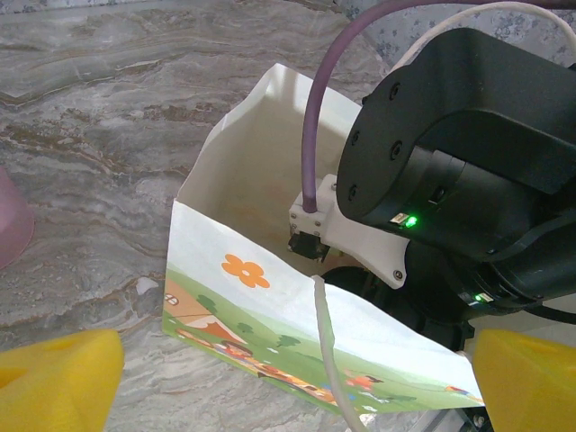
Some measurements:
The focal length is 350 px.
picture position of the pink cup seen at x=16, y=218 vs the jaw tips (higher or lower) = higher
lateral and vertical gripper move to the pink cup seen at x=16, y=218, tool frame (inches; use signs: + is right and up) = (-10.3, -2.8)
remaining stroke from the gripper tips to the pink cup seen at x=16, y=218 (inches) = 8.7
